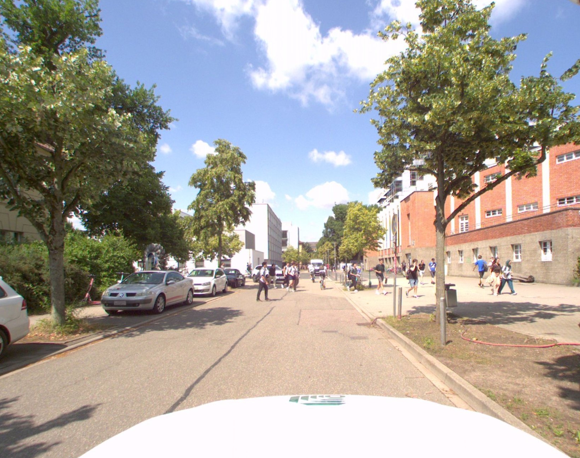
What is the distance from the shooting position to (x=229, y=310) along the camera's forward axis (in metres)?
12.5

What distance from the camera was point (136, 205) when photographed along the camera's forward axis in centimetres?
2827

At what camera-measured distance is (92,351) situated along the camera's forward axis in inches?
260

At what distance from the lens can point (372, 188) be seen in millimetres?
9388

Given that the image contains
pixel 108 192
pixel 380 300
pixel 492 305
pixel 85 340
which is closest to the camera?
pixel 85 340

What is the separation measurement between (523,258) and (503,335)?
1934cm

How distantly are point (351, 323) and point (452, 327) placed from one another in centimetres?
296

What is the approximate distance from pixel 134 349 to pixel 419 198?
113 ft

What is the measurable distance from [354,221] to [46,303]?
58.5 ft

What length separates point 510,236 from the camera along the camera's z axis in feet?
76.3

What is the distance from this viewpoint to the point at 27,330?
20.5 ft

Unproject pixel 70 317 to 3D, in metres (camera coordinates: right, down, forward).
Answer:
(-5.11, 2.09, 8.31)

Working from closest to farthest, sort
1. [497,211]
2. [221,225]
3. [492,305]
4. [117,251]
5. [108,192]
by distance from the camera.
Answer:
[108,192] → [492,305] → [117,251] → [221,225] → [497,211]

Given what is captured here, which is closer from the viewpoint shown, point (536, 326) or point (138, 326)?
point (536, 326)

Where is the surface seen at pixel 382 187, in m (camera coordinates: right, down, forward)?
(2.54, -1.09, 9.38)

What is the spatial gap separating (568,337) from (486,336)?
1312 mm

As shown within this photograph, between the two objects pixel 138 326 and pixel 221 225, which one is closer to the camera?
pixel 138 326

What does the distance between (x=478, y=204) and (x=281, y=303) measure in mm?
26662

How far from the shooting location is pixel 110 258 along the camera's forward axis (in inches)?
650

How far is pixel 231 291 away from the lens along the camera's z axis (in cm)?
2118

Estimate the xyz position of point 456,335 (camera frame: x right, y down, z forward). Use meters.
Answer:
(3.27, 2.04, 6.36)

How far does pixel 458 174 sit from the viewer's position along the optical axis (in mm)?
8230

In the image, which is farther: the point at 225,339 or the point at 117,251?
the point at 117,251
